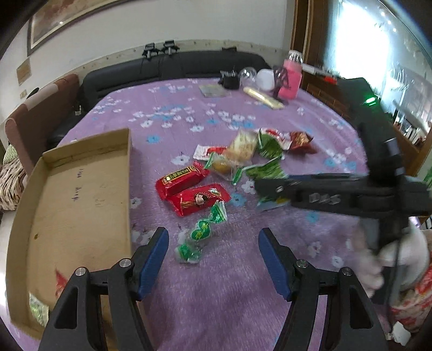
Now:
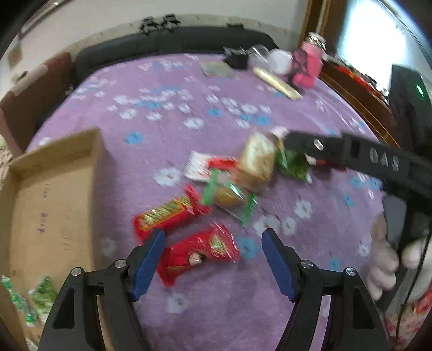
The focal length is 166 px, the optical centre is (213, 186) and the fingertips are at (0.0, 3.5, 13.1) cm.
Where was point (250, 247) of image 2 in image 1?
[239, 198]
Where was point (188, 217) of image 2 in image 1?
[194, 177]
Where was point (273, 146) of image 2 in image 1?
[255, 138]
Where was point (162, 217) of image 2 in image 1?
[177, 177]
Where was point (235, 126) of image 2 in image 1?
[227, 129]
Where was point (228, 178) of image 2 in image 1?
[221, 156]
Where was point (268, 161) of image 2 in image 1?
[250, 147]
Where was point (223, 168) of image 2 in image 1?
[218, 152]
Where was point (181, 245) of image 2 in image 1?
[190, 191]
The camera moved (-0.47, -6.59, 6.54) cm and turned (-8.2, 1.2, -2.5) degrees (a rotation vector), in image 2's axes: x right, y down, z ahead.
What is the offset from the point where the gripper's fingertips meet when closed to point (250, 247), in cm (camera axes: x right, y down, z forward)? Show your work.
In image 1: (239, 198)
Lens distortion: small
Corrected for the turn = (239, 198) rotated by (8.2, -1.2, 2.5) degrees = (235, 175)
Disparity in y = 175 - 247 = -72 px
Pixels from centre = 175 - 186 = -11 px
Depth = (focal length * move down - pixels from centre * move ahead) / disparity = (166 * (-6.59) - (-11) * 6.54) / (-72) = (-1093.94 - (-71.94)) / (-72) = -1022 / (-72) = 14.2 cm
Right of the camera ≈ 3.3 cm
Down from the camera ≈ 5.6 cm
Offset = (right, down, depth) - fingertips = (3.3, 5.6, 14.2) - (0.0, 3.5, 13.1) = (3.3, 2.1, 1.1) cm
Between the fingers? no
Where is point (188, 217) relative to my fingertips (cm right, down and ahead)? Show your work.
In image 1: (194, 177)
Lens distortion: small
Corrected for the turn = (194, 177) rotated by (8.2, -1.2, 2.5) degrees = (191, 152)
Disparity in y = 152 - 217 = -65 px
Pixels from centre = 152 - 186 = -34 px
Depth = (focal length * move down - pixels from centre * move ahead) / disparity = (166 * (-6.59) - (-34) * 6.54) / (-65) = (-1093.94 - (-222.36)) / (-65) = -871.58 / (-65) = 13.4 cm
Right of the camera = (x - centre x) * depth / focal length = (188 - 213) * 13.4 / 166 = -2.0 cm
Down from the camera = (y - centre y) * depth / focal length = (217 - 186) * 13.4 / 166 = 2.5 cm
Offset = (right, down, depth) - fingertips = (-2.0, 2.5, 13.4) - (0.0, 3.5, 13.1) = (-2.0, -1.0, 0.3) cm
Between the fingers? maybe
